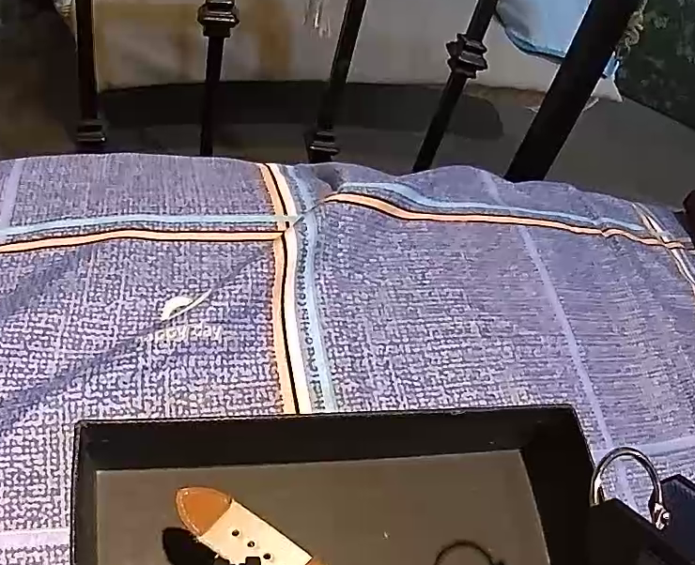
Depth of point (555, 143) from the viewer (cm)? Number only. 60.3
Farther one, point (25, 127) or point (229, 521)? point (25, 127)
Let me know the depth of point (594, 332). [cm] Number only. 32.6
